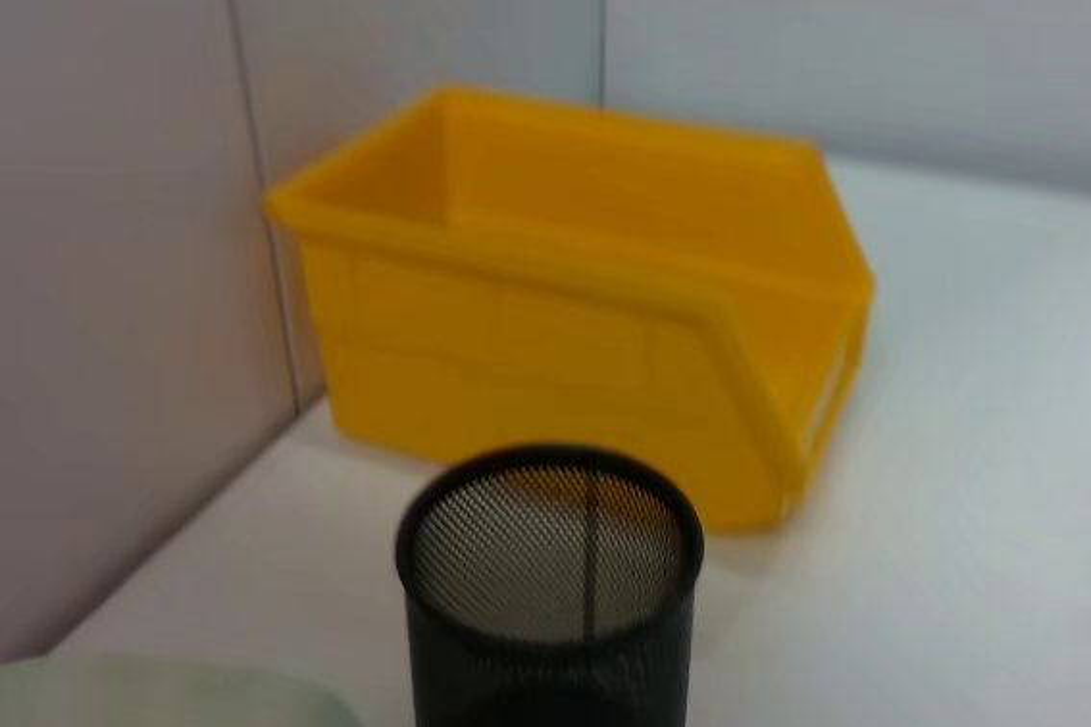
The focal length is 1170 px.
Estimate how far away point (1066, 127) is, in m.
0.759
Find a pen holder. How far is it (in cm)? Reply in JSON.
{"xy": [549, 612], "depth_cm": 36.8}
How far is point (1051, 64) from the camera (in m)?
0.741
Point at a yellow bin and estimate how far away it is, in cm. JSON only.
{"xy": [580, 299], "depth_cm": 42.0}
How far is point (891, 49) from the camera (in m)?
0.765
